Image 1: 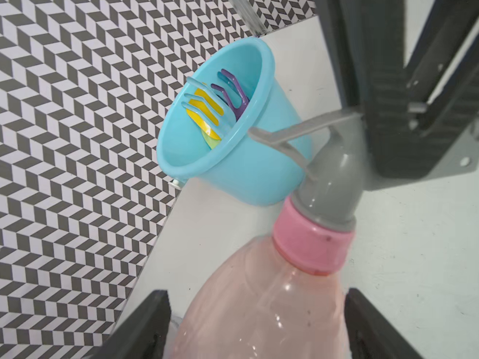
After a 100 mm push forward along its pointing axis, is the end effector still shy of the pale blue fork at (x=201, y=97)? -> Yes
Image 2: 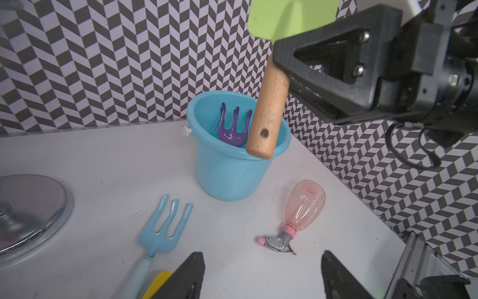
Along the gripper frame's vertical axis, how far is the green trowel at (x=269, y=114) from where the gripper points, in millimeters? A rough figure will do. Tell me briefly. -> Shift 57 mm up to line up.
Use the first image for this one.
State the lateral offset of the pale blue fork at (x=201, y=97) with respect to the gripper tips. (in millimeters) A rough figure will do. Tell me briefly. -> Estimate: 63 mm left.
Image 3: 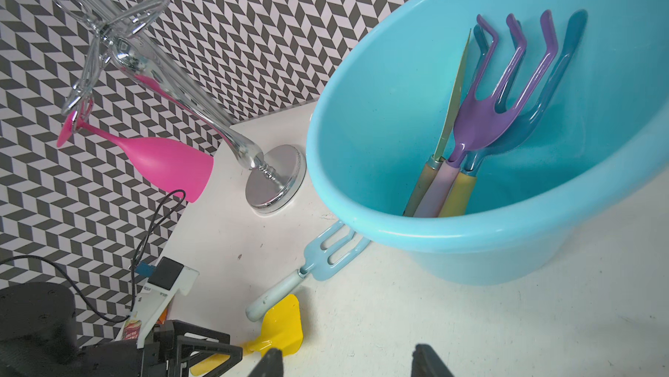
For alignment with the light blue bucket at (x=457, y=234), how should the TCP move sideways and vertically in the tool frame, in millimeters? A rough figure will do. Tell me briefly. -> 51 mm right and 30 mm up.
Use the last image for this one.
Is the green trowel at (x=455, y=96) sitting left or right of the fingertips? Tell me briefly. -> That's right.
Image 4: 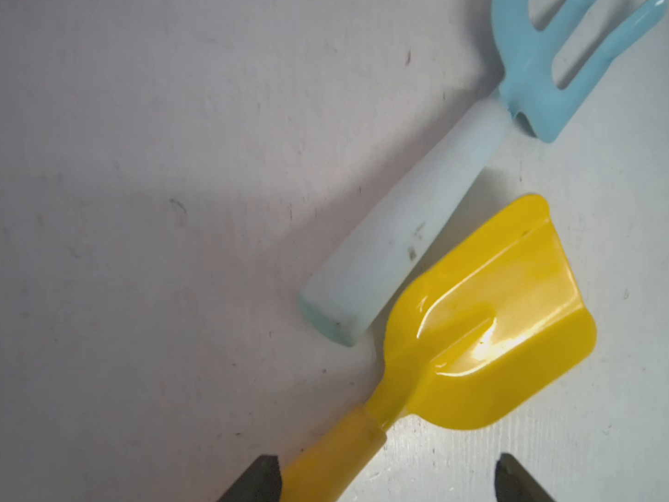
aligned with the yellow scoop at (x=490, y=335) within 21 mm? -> No
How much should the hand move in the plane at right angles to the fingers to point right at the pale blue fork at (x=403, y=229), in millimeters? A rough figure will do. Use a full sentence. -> Move 14 mm right and 54 mm up to align with the pale blue fork at (x=403, y=229).
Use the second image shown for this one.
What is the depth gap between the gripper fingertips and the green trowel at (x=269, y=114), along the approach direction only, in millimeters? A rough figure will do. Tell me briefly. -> 72 mm or so.
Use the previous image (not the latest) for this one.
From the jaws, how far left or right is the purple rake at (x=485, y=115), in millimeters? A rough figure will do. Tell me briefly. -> Roughly 128 mm right.
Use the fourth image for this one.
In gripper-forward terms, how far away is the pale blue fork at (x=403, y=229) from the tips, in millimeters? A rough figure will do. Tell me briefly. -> Approx. 42 mm.
